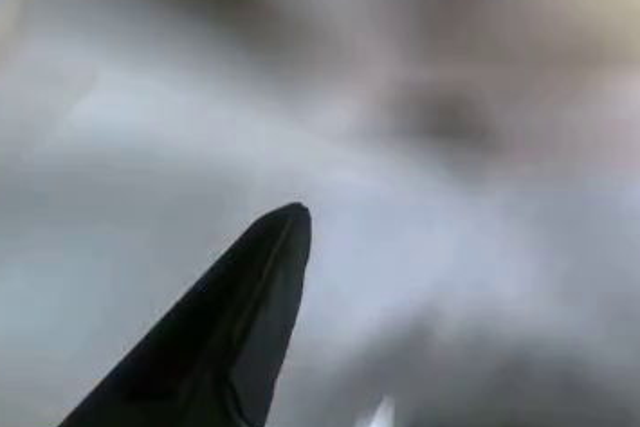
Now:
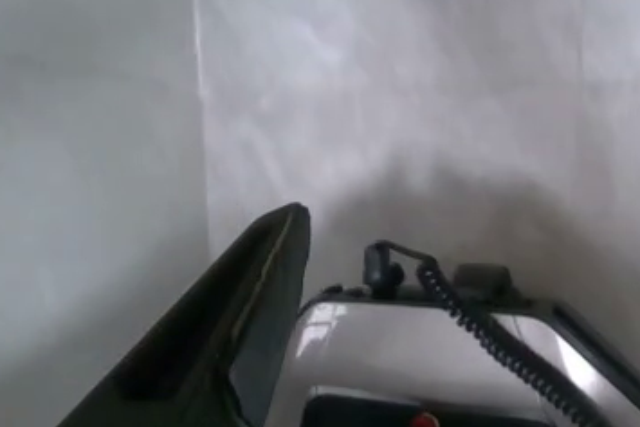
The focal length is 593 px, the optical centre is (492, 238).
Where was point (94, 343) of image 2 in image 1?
out of view
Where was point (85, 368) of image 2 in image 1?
out of view
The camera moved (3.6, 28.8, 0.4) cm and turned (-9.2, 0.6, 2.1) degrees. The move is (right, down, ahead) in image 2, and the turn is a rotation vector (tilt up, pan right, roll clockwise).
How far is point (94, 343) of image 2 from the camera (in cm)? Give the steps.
Match in image 1: out of view, so can't triangulate
Depth ~ 75.4 cm
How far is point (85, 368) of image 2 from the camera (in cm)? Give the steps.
Match in image 1: out of view, so can't triangulate
Depth ~ 74.6 cm
